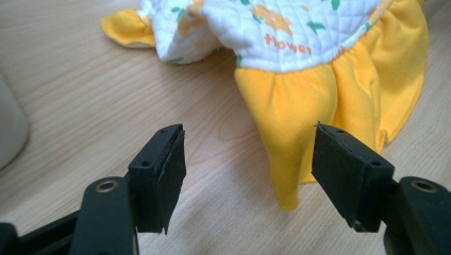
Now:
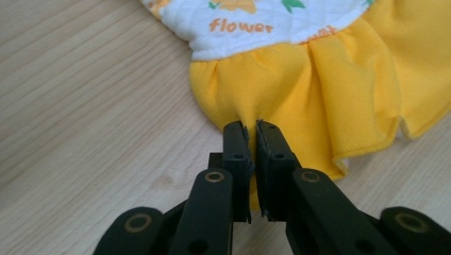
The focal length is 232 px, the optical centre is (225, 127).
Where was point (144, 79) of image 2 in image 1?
[161, 96]
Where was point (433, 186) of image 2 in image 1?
hidden
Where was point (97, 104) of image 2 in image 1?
[127, 113]
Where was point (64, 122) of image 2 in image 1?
[103, 124]
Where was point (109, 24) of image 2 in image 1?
[137, 62]
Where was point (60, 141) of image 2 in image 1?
[99, 137]
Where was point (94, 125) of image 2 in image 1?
[124, 126]
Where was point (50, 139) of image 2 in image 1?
[92, 135]
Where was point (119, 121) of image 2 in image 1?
[142, 124]
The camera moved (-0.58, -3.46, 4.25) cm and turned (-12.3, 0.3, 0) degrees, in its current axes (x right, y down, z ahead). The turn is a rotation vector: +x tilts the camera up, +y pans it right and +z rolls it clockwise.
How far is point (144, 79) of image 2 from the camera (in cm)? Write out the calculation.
In image 1: (161, 96)
Lens distortion: small
With the camera's turn undone = (161, 96) rotated by (12.3, -0.3, 0) degrees = (156, 43)
Shift in y = 43 - 79 = -36 px
Pixels from centre = 43 - 127 = -84 px
Depth = (focal length * move down - pixels from centre * move ahead) / shift = (232 * (-3.46) - (-84) * 4.25) / (-36) = (-802.72 - (-357)) / (-36) = -445.72 / (-36) = 12.4 cm
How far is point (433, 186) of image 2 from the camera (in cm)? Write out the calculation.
In image 1: hidden, so can't triangulate
Estimated depth: about 11.3 cm
